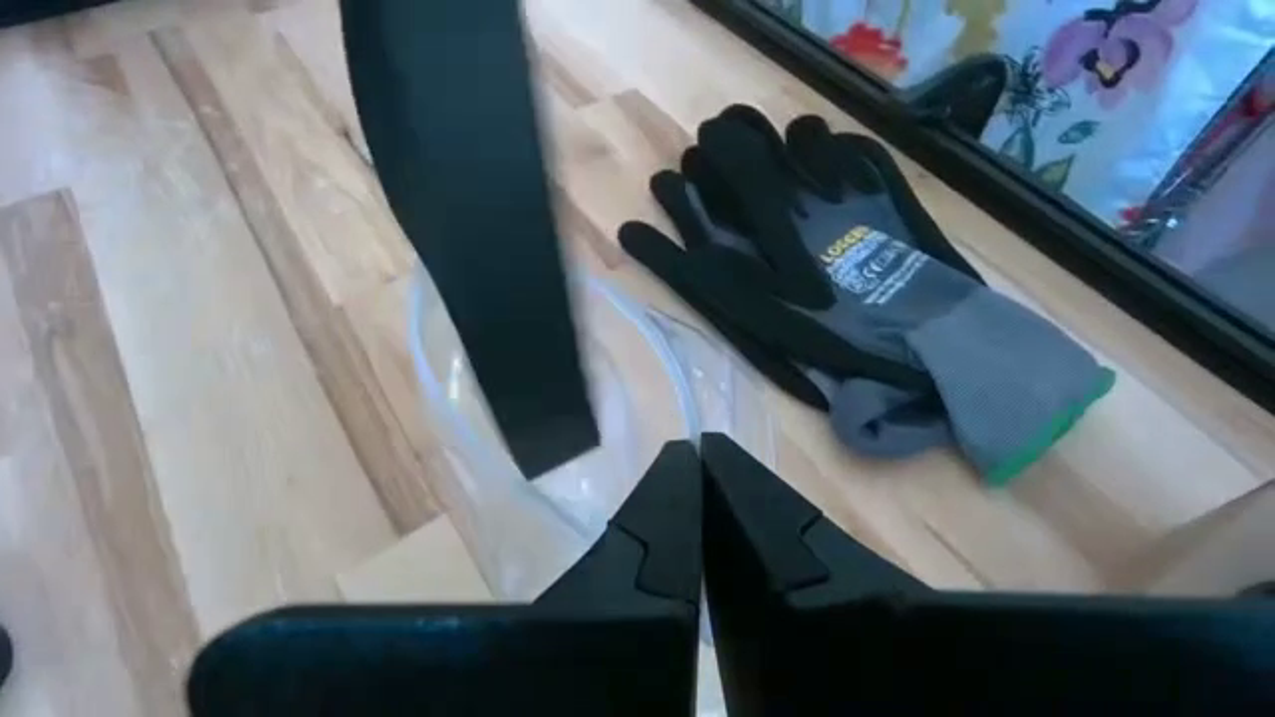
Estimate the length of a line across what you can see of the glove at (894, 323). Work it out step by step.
Actual size: about 21.3 cm
Edge pixels: (696, 148), (1040, 452)
Size in pixels = sqrt((1040 - 696)^2 + (452 - 148)^2) = 459 px
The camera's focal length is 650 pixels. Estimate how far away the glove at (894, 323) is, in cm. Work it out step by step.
Depth = focal length * actual size / size in pixels = 650 * 21.3 / 459 = 30.2 cm
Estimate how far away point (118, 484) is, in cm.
24.8
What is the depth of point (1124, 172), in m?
0.971
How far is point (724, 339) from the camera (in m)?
0.298
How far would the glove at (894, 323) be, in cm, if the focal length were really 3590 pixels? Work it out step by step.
Depth = focal length * actual size / size in pixels = 3590 * 21.3 / 459 = 166.6 cm
